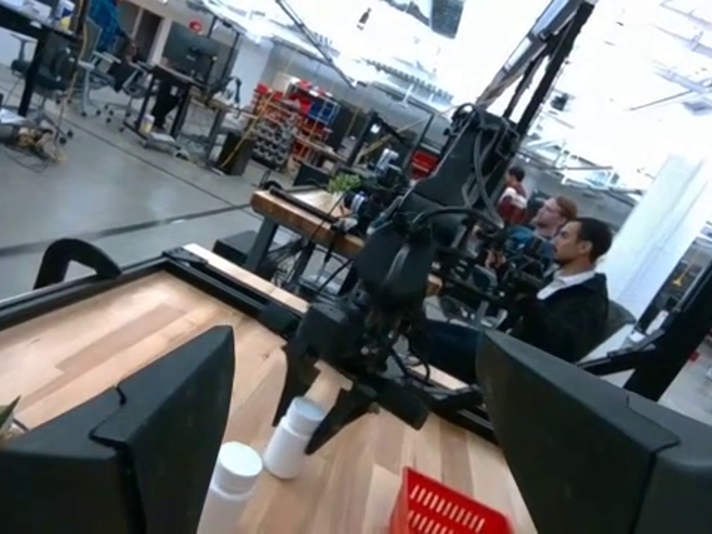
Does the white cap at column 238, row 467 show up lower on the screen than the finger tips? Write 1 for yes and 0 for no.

1

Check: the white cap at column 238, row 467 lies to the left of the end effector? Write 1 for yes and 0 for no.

1

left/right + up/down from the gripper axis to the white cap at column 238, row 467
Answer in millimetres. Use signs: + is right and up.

[-70, -200]

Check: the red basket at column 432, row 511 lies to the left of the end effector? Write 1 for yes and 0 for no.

0

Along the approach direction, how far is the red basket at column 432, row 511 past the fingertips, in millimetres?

253

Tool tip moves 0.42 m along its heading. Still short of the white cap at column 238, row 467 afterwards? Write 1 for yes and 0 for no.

0

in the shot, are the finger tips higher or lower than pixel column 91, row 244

lower

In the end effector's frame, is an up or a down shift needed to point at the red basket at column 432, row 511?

down

